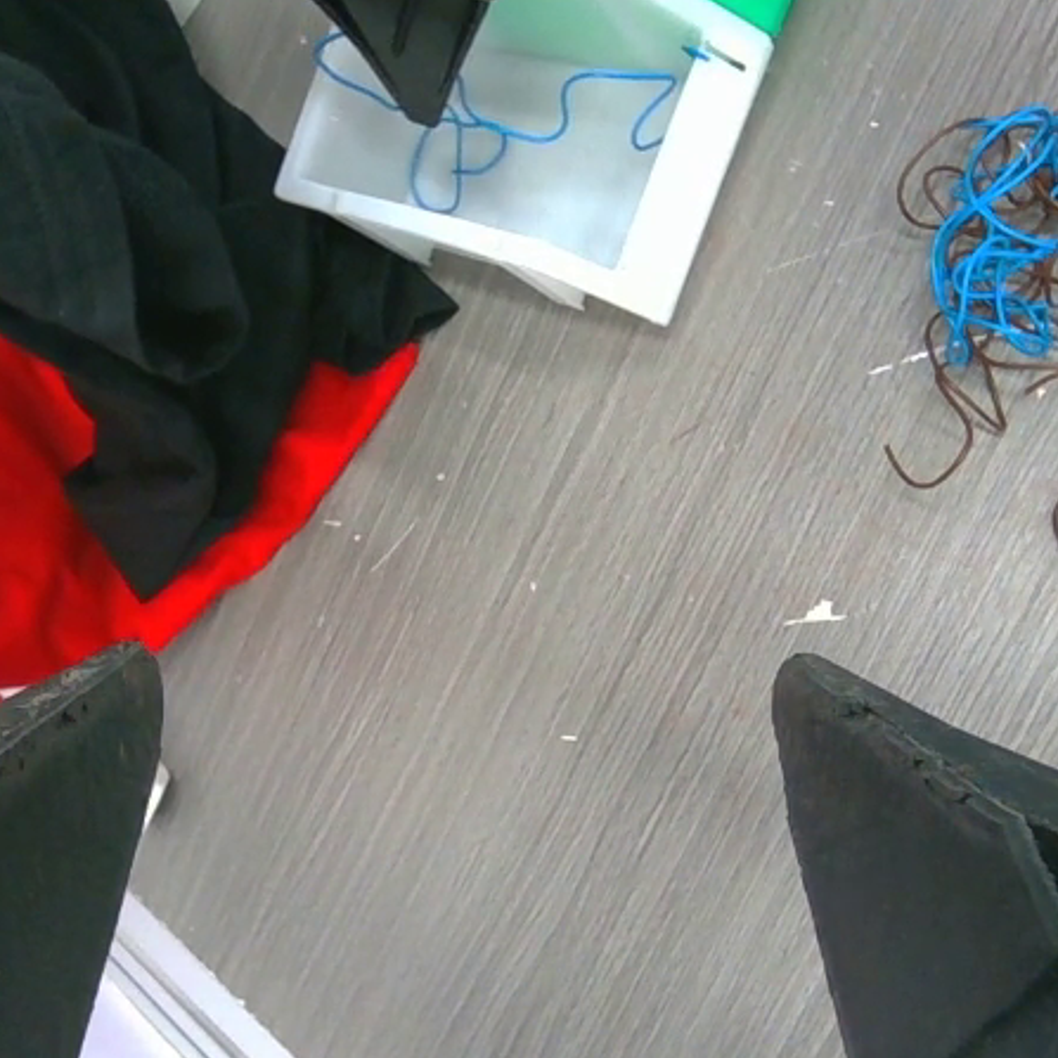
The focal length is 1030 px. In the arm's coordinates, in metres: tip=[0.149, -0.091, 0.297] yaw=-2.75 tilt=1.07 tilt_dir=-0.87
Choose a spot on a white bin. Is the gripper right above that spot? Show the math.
White bin: at (581, 214)
Going straight down, the gripper lands at: (835, 659)
Offset right in the image ≈ -0.102 m
Offset up in the image ≈ 0.202 m
Image right, in the arm's axes = (cos(yaw), sin(yaw)) = (cos(-2.75), sin(-2.75)) = (-0.924, -0.382)
Image up, in the arm's axes = (-sin(yaw), cos(yaw)) = (0.382, -0.924)
Move = offset right × image right + offset up × image up = -0.102 × (-0.924, -0.382) + 0.202 × (0.382, -0.924) = (0.171, -0.148) m
New position = tip + move = (0.149, -0.091) + (0.171, -0.148) = (0.320, -0.239) m
Length of the move = √(0.171² + (-0.148)²) = 0.226 m
Lined up (within 0.02 m)? 0.226 ≥ 0.02, so no
